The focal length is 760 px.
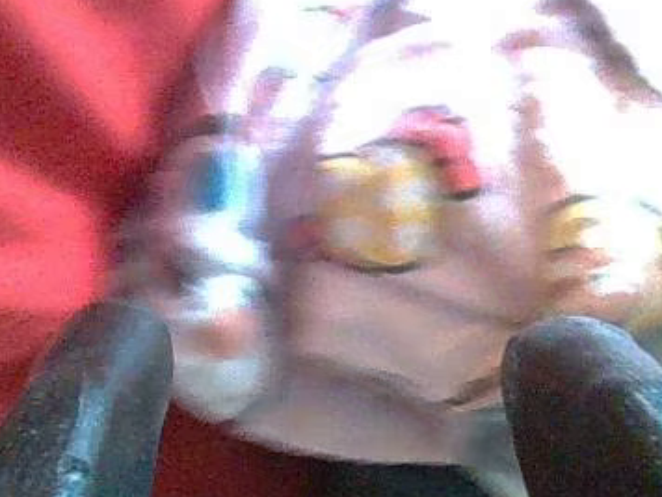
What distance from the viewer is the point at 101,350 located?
0.267ft

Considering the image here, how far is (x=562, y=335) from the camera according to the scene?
95 millimetres

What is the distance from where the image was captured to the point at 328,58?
363 millimetres

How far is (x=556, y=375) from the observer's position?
90 mm

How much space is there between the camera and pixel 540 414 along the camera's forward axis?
0.093 metres

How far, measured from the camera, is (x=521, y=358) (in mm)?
101

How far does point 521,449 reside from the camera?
0.100 meters
